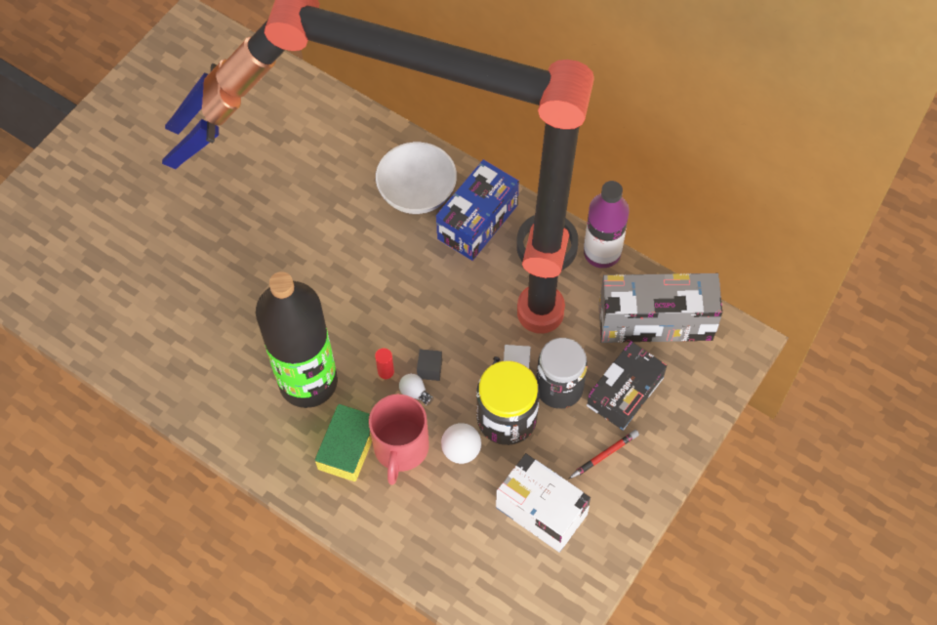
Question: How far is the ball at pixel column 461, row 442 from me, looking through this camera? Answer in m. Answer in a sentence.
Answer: The camera is separated from the ball at pixel column 461, row 442 by 1.96 metres.

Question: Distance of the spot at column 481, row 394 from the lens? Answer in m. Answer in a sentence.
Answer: The spot at column 481, row 394 sits 1.93 metres from the camera.

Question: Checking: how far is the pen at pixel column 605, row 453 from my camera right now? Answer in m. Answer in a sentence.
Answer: The camera sees the pen at pixel column 605, row 453 at a depth of 2.00 metres.

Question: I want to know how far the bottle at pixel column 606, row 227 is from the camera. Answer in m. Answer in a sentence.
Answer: The distance from the camera to the bottle at pixel column 606, row 227 is 2.03 metres.

